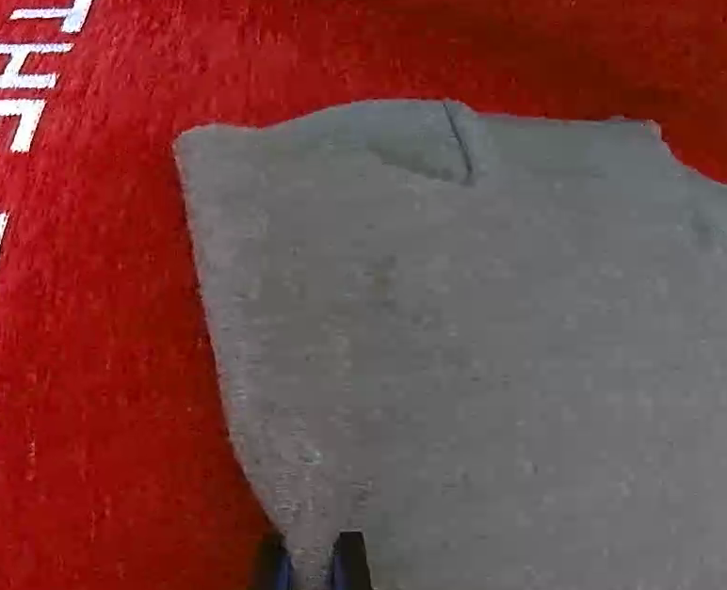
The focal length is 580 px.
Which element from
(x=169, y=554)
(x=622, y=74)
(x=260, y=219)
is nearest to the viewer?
(x=169, y=554)

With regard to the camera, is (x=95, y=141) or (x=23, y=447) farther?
(x=95, y=141)

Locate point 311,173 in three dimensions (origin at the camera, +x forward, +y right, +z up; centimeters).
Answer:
(17.7, -1.5, 3.8)

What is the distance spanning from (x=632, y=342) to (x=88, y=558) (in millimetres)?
166

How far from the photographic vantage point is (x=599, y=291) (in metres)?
0.173

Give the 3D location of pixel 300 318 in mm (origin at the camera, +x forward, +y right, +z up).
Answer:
(153, -16, -6)

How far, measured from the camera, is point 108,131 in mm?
174

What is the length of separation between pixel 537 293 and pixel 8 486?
15.5cm

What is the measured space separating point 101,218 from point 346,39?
0.404 ft

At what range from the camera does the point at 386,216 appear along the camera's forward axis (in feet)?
0.567

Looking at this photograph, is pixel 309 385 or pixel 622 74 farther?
pixel 622 74

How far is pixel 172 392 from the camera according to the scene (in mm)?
145

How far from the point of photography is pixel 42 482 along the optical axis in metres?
0.125

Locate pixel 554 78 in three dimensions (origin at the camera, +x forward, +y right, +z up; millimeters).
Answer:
(255, 91, 106)

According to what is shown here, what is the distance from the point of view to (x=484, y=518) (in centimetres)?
13.2

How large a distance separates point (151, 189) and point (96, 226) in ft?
0.068

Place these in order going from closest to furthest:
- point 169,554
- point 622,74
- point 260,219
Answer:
point 169,554
point 260,219
point 622,74

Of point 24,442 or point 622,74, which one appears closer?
point 24,442

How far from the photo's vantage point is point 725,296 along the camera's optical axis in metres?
0.195

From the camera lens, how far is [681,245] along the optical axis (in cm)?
20.1

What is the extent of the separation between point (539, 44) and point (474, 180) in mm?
106

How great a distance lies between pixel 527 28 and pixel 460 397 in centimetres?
17.9

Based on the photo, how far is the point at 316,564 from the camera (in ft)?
0.383
